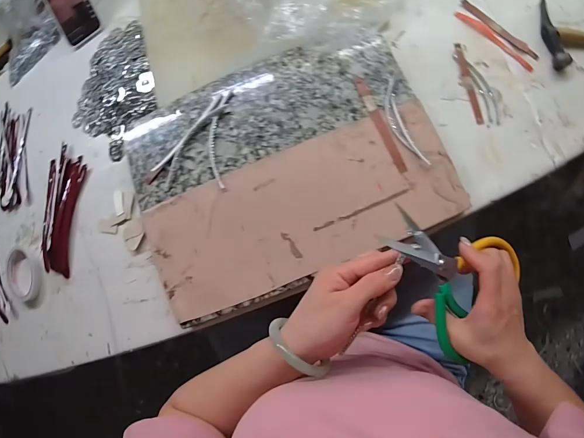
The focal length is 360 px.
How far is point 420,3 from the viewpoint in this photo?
0.437 metres

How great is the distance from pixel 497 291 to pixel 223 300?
0.963 feet

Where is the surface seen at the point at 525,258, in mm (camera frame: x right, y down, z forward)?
(762, 151, 1007)

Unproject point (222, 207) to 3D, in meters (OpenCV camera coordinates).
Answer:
(-0.083, -0.013, 0.421)

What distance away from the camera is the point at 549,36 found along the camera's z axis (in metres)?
0.390

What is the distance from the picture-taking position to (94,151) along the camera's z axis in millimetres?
482

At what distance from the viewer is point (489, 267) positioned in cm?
28.5

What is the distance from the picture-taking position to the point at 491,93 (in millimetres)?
413

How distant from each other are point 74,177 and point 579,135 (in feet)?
2.498

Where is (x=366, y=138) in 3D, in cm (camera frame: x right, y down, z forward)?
(8.7, -9.4, 40.8)

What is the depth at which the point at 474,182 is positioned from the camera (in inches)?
16.08

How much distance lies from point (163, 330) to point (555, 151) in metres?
0.583

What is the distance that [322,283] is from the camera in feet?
1.005

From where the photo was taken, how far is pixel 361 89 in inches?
16.21

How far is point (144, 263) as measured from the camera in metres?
0.458
